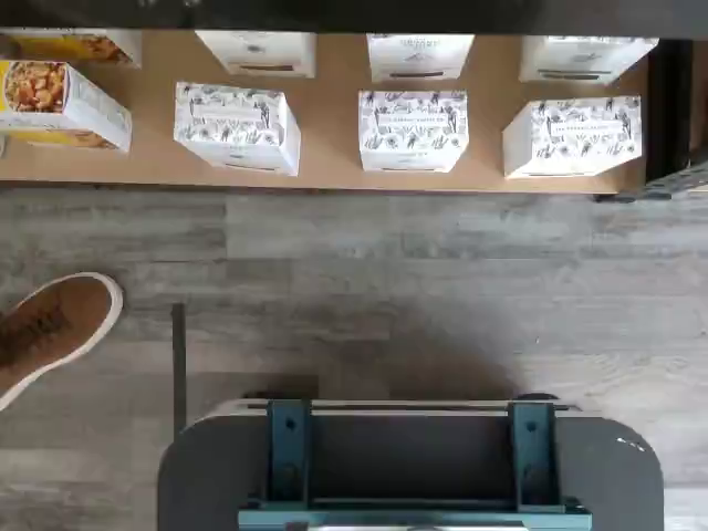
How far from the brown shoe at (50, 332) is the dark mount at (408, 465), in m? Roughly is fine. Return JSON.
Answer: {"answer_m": 0.59}
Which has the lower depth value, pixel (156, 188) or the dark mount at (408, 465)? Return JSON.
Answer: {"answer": "dark mount at (408, 465)"}
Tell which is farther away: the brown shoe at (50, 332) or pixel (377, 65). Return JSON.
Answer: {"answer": "brown shoe at (50, 332)"}
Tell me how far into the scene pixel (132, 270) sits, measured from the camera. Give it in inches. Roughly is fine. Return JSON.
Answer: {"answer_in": 40}
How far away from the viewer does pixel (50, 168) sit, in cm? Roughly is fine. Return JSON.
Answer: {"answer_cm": 95}
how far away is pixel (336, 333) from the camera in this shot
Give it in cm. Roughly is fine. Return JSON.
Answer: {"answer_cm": 101}
